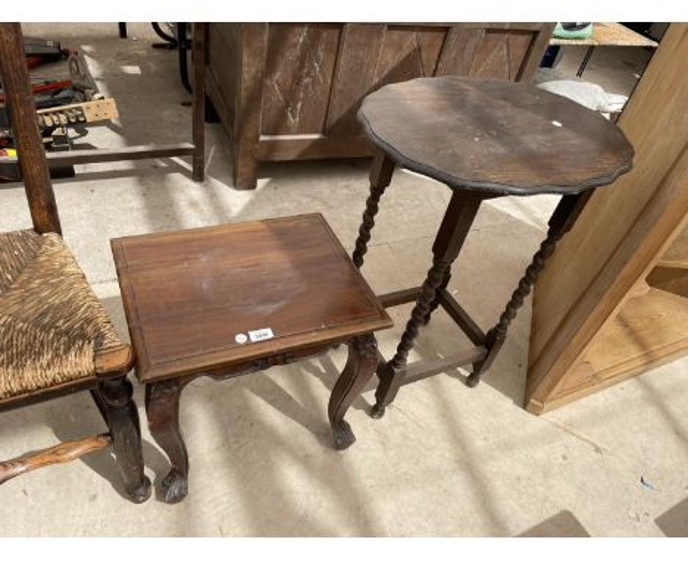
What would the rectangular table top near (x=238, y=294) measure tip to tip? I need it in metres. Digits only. 0.46
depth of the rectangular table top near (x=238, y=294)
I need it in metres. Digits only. 1.30
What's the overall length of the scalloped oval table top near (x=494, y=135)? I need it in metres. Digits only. 0.53
